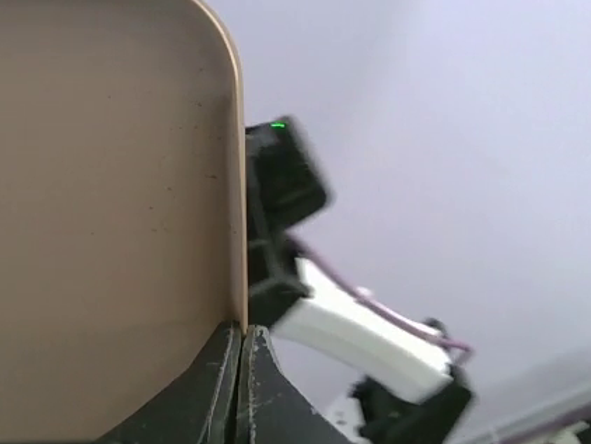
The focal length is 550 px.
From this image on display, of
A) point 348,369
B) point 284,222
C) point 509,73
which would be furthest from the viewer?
point 348,369

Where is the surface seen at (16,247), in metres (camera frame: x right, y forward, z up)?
(-0.075, 0.142, -0.007)

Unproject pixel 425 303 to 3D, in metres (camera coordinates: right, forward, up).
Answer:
(0.190, 0.809, -0.120)

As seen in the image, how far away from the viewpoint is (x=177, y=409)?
0.08m

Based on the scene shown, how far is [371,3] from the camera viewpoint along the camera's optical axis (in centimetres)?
76.9

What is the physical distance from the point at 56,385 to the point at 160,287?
40mm

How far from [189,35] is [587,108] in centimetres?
74.9

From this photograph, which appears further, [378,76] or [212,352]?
[378,76]

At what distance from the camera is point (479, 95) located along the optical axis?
0.77m

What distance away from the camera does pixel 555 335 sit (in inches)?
31.15

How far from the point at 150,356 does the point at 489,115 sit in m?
0.72

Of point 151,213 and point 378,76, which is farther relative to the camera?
point 378,76

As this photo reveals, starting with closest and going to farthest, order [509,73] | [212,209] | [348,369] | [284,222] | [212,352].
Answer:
[212,352], [212,209], [284,222], [509,73], [348,369]

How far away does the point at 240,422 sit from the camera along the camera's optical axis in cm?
7.9

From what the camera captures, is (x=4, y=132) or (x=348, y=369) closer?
(x=4, y=132)

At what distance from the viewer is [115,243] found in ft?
0.46

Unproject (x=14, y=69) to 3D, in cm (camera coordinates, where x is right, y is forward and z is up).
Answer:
(-7.4, 14.2, 4.0)

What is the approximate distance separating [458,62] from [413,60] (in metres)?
0.06

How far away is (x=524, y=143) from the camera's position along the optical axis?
0.77 metres

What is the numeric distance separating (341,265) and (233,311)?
683mm

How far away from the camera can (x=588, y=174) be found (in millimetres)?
760

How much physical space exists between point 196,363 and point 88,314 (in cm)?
5.0

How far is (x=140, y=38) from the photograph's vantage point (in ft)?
0.46
